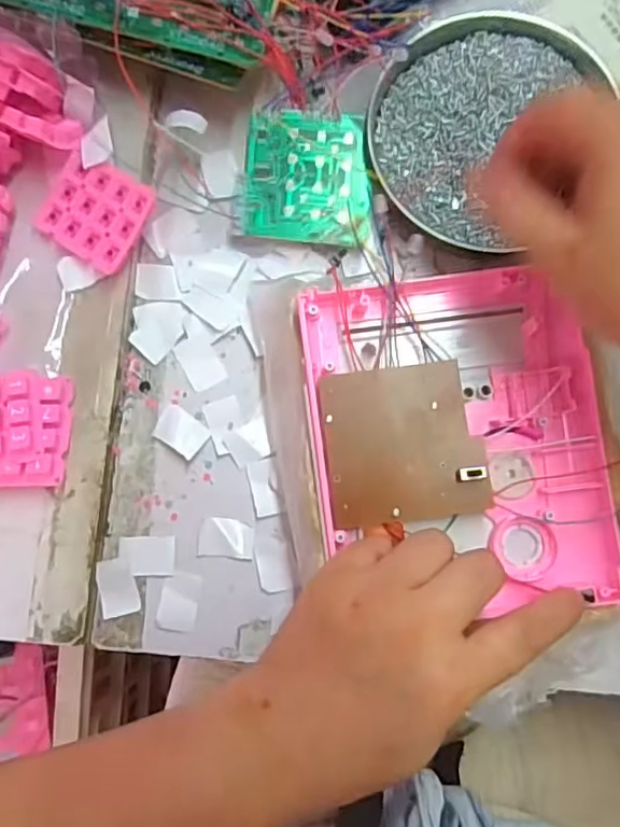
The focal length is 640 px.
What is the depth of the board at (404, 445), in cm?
30.6
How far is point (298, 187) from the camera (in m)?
0.35
